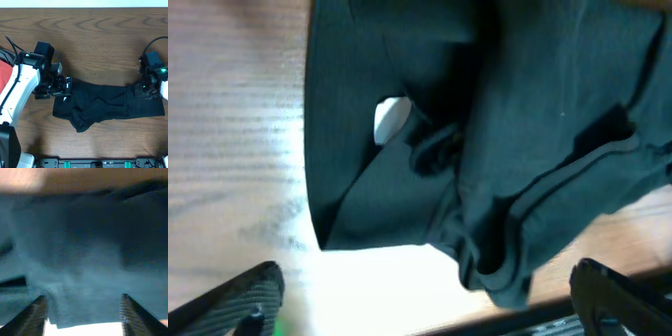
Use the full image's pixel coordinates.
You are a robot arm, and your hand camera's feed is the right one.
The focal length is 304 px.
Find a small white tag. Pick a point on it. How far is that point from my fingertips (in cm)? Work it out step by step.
Where the fingertips would meet: at (425, 275), depth ≈ 9.5 cm
Small white tag: at (391, 118), depth ≈ 18.2 cm
Forward = object depth − fingertip depth = 18.2 − 9.5 = 8.7 cm
Right of the fingertips ≈ -2.1 cm
Down from the fingertips ≈ -6.3 cm
Distance = √(forward² + right² + down²) = √(8.7² + (-2.1)² + (-6.3)²) = 10.9 cm
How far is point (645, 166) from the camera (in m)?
0.26
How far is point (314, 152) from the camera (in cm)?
17.7
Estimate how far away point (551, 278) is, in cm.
32.5
